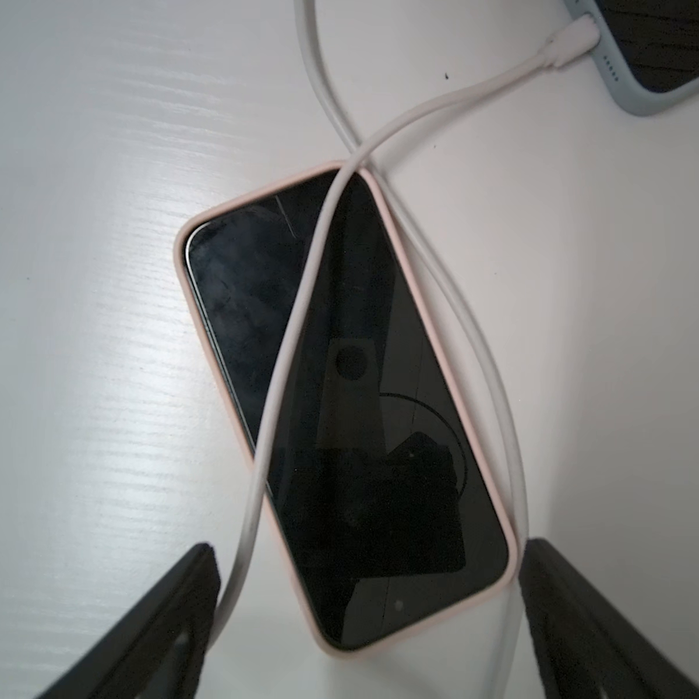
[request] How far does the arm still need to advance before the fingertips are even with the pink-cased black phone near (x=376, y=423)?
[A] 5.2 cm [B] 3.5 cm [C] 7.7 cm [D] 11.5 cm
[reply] A
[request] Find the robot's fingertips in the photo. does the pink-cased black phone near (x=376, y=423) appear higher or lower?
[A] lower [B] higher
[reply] B
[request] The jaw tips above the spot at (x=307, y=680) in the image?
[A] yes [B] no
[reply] A
